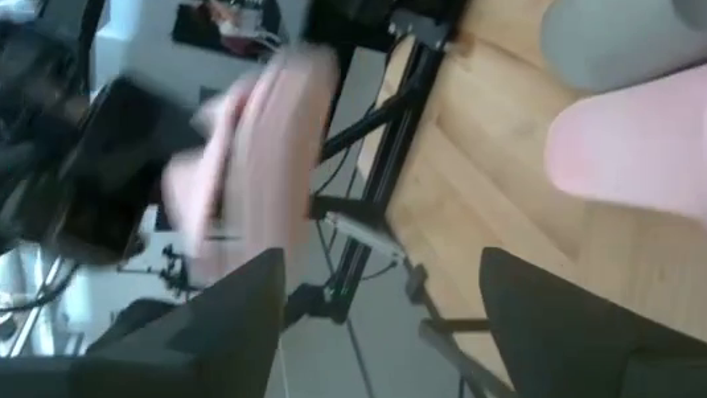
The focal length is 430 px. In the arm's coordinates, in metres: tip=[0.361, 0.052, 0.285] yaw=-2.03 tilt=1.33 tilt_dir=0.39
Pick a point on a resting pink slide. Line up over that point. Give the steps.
Resting pink slide: at (669, 132)
Where the gripper would land: right of the image
Offset right in the image ≈ -0.055 m
Offset up in the image ≈ 0.096 m
Image right, in the arm's axes = (cos(yaw), sin(yaw)) = (cos(-2.03), sin(-2.03)) = (-0.443, -0.896)
Image up, in the arm's axes = (-sin(yaw), cos(yaw)) = (0.896, -0.443)
Move = offset right × image right + offset up × image up = -0.055 × (-0.443, -0.896) + 0.096 × (0.896, -0.443) = (0.110, 0.007) m
Goal = tip + move = (0.361, 0.052) + (0.110, 0.007) = (0.471, 0.059) m
Distance to move = √(0.110² + 0.007²) = 0.110 m
Lined up already (within 0.02 m)? 0.110 ≥ 0.02, so no
